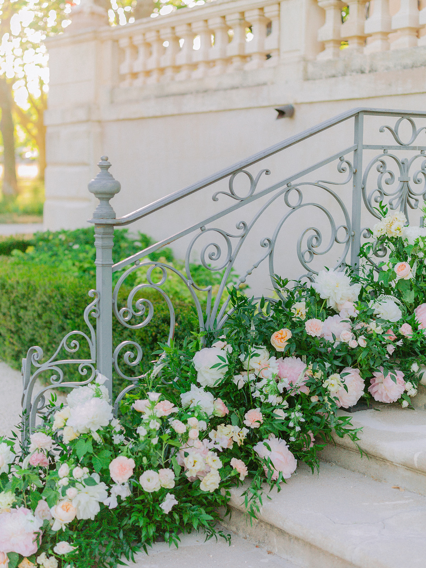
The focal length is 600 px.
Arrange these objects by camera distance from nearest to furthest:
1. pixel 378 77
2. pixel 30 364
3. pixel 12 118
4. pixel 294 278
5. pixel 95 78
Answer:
pixel 30 364
pixel 378 77
pixel 294 278
pixel 95 78
pixel 12 118

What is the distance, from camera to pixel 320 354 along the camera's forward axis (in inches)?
105

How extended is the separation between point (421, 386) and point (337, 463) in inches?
23.4

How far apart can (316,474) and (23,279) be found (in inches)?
134

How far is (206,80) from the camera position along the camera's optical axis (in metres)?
6.35

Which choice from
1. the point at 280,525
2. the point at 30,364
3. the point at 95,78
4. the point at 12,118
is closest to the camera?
the point at 280,525

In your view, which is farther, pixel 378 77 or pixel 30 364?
pixel 378 77

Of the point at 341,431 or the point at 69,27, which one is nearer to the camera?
the point at 341,431

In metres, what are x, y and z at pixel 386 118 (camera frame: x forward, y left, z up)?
(4.78, -1.39, 1.32)

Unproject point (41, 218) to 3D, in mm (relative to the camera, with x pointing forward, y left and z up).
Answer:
(20281, 5854, 2241)

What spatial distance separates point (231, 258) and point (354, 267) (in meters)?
0.75

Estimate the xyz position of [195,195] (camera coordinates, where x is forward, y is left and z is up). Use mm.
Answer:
(6812, 197, 1017)

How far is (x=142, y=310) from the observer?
101 inches

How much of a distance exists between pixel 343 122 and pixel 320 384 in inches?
128

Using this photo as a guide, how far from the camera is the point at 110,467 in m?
2.18

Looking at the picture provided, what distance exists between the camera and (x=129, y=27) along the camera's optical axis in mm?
7293

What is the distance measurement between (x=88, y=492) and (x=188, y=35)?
227 inches

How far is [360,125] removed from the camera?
3150mm

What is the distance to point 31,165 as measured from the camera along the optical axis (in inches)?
2689

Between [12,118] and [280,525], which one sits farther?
[12,118]

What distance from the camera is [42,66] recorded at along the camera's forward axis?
19984 mm

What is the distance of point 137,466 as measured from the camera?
2.29 metres

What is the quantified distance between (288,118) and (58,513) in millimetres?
4406
